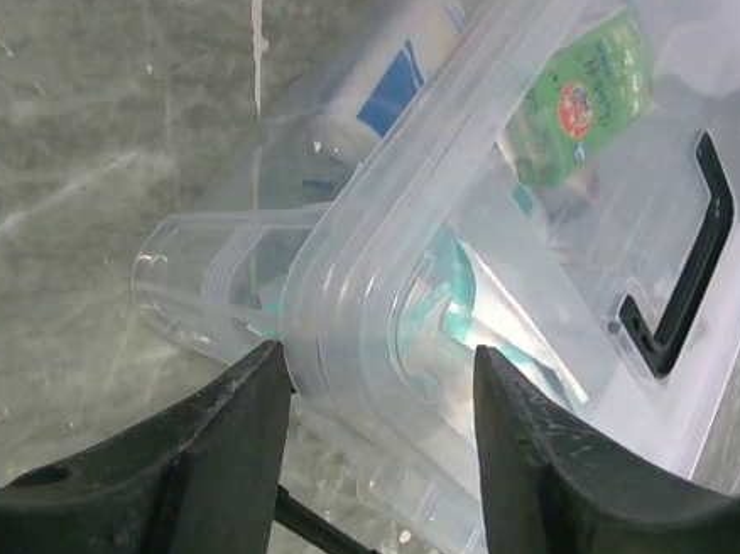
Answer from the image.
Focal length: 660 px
- Estimate the distance between the camera and the green packet at (x=580, y=100). Give it in cm. Tell me briefly.
- That's 17.9cm.
- which is deeper the blue-and-white tube at (x=377, y=75) or the spot at pixel (x=419, y=434)
Tell me briefly.
- My answer is the blue-and-white tube at (x=377, y=75).
- Which is farther out, the spot at pixel (x=117, y=38) or the spot at pixel (x=380, y=370)? Tell me briefly.
- The spot at pixel (x=117, y=38) is further.
- the spot at pixel (x=536, y=190) further than 30cm from cam
Return a boolean.
- False
- What's the z-distance of the spot at pixel (x=137, y=338) from the camera? Give it in cm. Tell me briefly.
- The depth is 23.7cm.
- camera to the spot at pixel (x=445, y=39) distance pls
Give it in cm. Tell me briefly.
- Roughly 26.1cm.
- Next, the distance between the blue-and-white tube at (x=377, y=75) and the green packet at (x=580, y=100). Give it in cm. Tell me briefly.
- Somewhere around 9.5cm.
